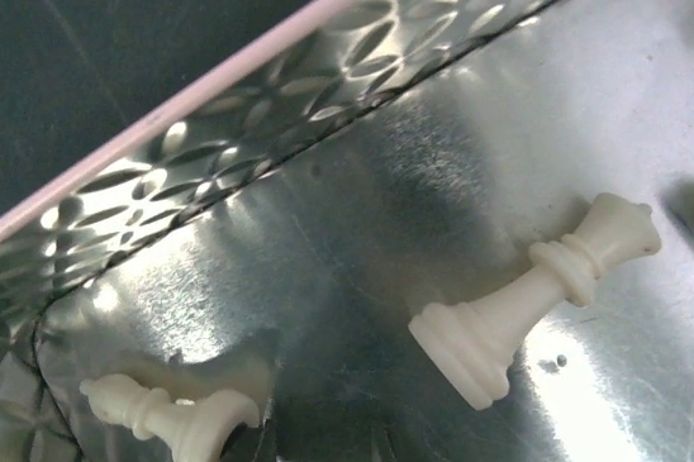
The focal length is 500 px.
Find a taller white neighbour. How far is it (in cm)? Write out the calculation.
Position in the image: (471, 341)
Edge pixels: (442, 371), (635, 203)
Apparent span = √((635 − 442)² + (371 − 203)²) = 256 px
Actual span ≈ 4.3 cm
Depth = focal length × actual span / apparent span = 500 × 4.3 / 256 = 8.4 cm
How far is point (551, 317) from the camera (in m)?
0.09
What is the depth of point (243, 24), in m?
0.10
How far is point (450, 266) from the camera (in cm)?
9.2
